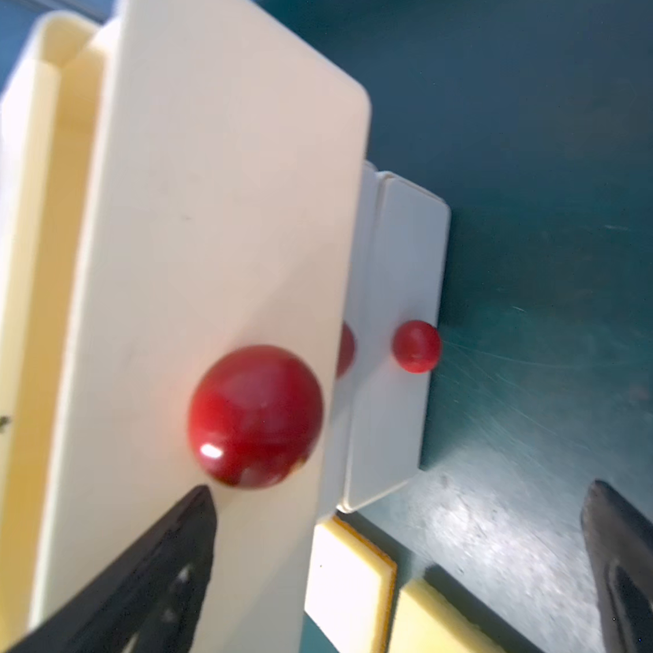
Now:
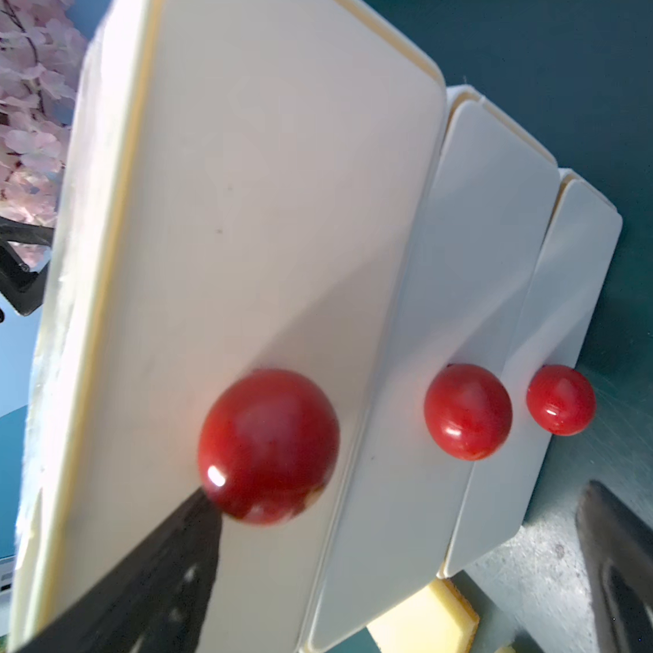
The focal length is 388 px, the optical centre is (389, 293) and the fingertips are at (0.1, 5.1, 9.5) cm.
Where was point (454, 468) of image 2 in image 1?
[335, 411]
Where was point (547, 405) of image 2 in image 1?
[405, 351]
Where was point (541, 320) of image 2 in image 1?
[392, 289]
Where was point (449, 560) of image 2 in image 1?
[348, 493]
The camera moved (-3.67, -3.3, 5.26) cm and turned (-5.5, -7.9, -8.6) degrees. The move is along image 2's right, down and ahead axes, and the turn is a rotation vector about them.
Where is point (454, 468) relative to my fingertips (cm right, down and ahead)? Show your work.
Match in image 1: (335, 411)
Lens distortion: small
With the camera's turn undone = (335, 411) rotated by (5.5, 7.9, 8.6) degrees = (376, 365)
Disparity in y = 365 - 468 = -103 px
Pixels from centre = 365 - 293 = 72 px
Depth = (focal length × move down - pixels from centre × move ahead) / disparity = (388 × (-3.3) - 72 × 5.26) / (-103) = (-1280.4 - 378.72) / (-103) = -1659.12 / (-103) = 16.1 cm
Right of the camera ≈ 2.7 cm
Down from the camera ≈ 6.8 cm
Offset = (right, down, depth) - fingertips = (2.7, 6.8, 16.1) - (0.1, 5.1, 9.5) = (2.6, 1.7, 6.6) cm
Between the fingers? no
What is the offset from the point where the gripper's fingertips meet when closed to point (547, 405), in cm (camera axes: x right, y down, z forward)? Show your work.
Match in image 1: (405, 351)
Lens distortion: small
With the camera's turn undone = (405, 351) rotated by (5.5, 7.9, 8.6) degrees = (452, 320)
Disparity in x = 452 - 547 = -95 px
Pixels from centre = 452 - 389 = 63 px
Depth = (focal length × move right - pixels from centre × move ahead) / disparity = (388 × (-3.67) - 63 × 5.26) / (-95) = (-1423.96 - 331.38) / (-95) = -1755.34 / (-95) = 18.5 cm
Right of the camera ≈ 7.5 cm
Down from the camera ≈ 5.0 cm
Offset = (right, down, depth) - fingertips = (7.5, 5.0, 18.5) - (0.1, 5.1, 9.5) = (7.4, -0.1, 9.0) cm
Between the fingers? no
